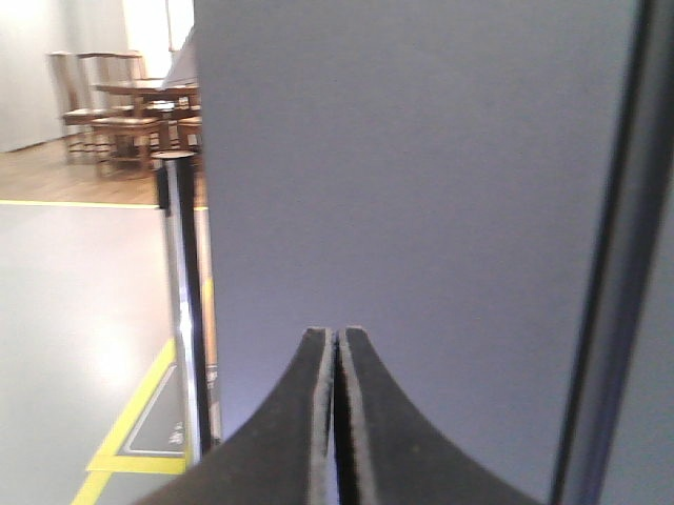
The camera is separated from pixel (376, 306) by 58.6 cm.
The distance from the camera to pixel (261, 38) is 49.8 cm.
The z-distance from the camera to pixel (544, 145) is 49.9 cm.
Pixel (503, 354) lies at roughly 58.7 cm from the camera.
